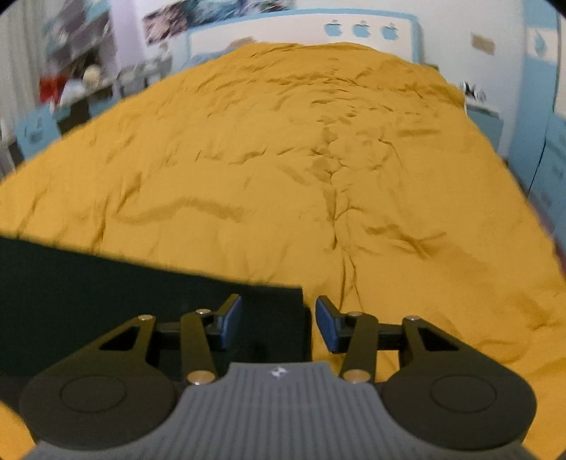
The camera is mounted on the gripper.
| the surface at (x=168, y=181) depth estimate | 0.397 m |
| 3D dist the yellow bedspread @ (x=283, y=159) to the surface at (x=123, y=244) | 0.261 m |
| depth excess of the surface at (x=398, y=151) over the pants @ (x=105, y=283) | 0.187 m |
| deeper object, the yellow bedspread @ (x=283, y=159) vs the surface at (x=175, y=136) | the surface at (x=175, y=136) |
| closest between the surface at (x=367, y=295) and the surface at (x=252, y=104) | the surface at (x=367, y=295) |
